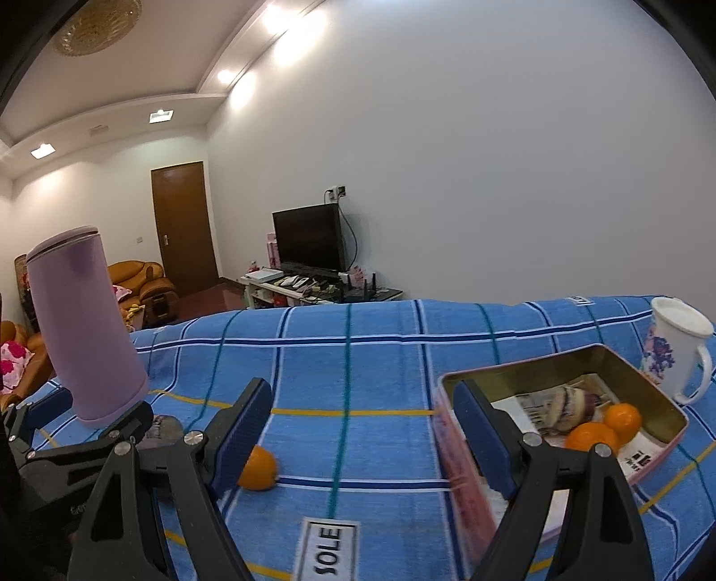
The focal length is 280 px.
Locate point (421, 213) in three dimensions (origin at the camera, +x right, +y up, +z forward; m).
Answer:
(0.311, 0.495, 1.354)

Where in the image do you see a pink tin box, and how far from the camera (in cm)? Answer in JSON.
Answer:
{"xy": [452, 452], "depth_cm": 16.1}

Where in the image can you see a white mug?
(676, 349)

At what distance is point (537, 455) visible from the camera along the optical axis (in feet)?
0.205

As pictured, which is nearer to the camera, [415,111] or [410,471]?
[410,471]

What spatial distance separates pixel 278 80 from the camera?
69.24 inches

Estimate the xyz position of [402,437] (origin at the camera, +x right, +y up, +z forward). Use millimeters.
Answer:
(34, -108, 210)

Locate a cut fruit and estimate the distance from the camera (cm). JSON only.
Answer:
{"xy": [568, 405], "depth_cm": 16.5}

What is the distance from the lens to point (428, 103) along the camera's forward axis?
1.077m

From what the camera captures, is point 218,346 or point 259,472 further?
point 218,346

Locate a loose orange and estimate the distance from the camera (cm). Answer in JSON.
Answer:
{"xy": [258, 468], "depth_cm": 16.0}

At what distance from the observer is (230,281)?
3796mm

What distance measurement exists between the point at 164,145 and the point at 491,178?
14.589ft

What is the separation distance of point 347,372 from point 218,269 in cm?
445.5

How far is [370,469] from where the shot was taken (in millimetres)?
180

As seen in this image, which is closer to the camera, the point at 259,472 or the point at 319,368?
the point at 259,472

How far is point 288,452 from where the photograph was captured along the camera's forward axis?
20.0cm

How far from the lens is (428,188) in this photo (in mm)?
1272

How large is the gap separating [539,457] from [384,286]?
5.383 feet

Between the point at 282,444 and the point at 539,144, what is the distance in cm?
128.4

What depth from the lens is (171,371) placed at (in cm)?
29.9
